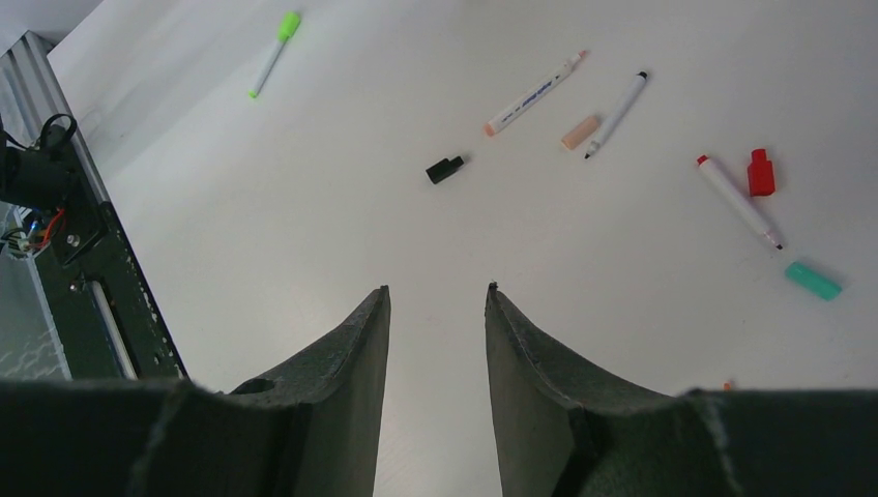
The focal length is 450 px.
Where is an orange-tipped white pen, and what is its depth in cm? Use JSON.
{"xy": [556, 77], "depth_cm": 39.1}
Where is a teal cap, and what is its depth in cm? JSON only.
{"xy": [799, 273], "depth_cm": 30.4}
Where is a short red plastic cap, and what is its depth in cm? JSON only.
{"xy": [760, 170], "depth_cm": 32.3}
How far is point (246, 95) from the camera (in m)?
0.503
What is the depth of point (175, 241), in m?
0.484
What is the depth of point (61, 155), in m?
0.562
